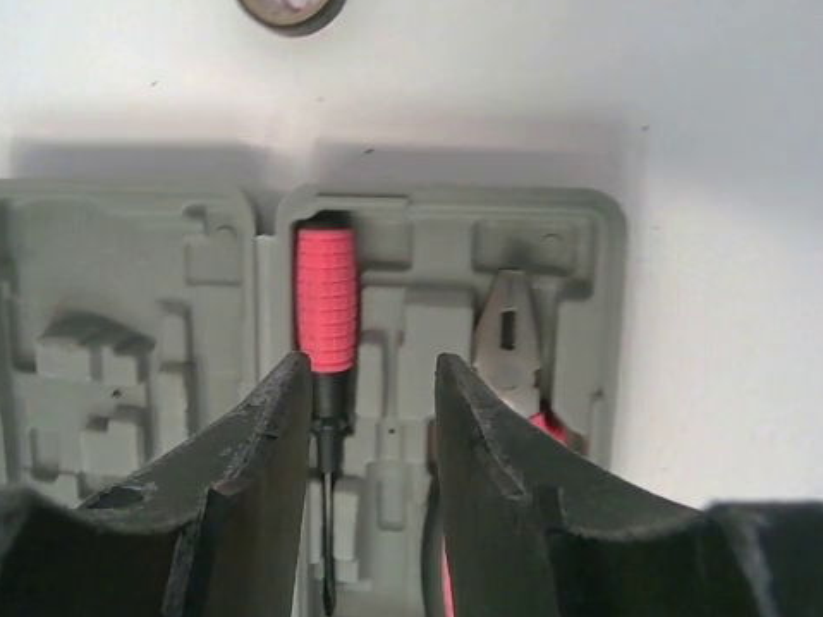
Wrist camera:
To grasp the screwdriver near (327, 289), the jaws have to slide left.
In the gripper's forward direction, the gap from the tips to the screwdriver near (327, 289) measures 7.0 centimeters.
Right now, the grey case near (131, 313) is 16.0 centimeters from the gripper tips.
